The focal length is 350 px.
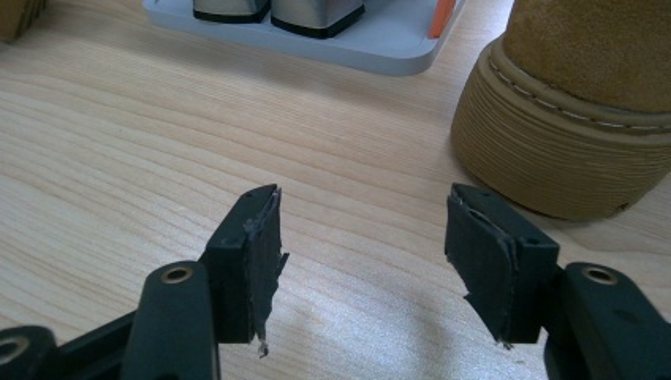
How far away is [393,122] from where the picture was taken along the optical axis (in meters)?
0.187

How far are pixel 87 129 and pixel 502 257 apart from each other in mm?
224

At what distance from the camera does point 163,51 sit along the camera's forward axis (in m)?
0.249

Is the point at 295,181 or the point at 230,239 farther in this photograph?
the point at 295,181

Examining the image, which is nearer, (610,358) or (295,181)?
(610,358)

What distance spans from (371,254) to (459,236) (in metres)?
0.054

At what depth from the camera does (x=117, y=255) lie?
0.144m

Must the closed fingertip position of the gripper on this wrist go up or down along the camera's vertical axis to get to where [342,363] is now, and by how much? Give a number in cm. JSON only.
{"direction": "down", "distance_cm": 5.1}

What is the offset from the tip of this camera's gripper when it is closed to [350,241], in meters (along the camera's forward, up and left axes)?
(0.030, -0.015, 0.002)

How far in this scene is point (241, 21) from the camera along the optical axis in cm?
24.2

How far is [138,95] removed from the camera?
0.708ft

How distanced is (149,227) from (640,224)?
20.8cm

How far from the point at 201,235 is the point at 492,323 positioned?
118 millimetres

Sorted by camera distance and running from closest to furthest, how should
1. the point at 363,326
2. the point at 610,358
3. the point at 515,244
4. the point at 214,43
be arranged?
the point at 610,358 < the point at 515,244 < the point at 363,326 < the point at 214,43

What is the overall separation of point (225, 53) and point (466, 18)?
179mm

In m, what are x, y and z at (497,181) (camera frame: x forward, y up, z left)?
(0.143, 0.003, -0.068)

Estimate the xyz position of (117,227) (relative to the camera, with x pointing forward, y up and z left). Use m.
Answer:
(0.153, -0.017, 0.097)

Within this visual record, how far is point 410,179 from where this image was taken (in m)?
0.161

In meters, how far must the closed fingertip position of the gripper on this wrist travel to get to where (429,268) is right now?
0.043

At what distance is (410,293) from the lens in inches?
5.03

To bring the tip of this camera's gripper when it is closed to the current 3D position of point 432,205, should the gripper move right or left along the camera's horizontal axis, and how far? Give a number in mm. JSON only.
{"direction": "right", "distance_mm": 34}

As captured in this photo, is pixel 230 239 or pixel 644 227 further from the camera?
pixel 644 227

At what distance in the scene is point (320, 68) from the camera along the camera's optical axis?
22.3cm

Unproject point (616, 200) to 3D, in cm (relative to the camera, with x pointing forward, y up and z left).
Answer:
(12.9, -0.4, -10.7)

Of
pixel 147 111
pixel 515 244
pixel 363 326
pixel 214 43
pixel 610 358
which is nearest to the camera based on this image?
pixel 610 358

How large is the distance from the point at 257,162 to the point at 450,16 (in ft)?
0.522

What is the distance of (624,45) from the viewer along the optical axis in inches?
3.98
